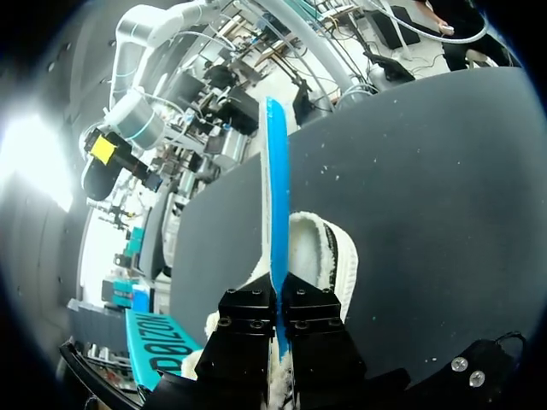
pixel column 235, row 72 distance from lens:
3.0 m
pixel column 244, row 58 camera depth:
3.1 m
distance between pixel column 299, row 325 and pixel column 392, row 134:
0.2 m
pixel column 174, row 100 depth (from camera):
1.6 m
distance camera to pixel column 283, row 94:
2.0 m
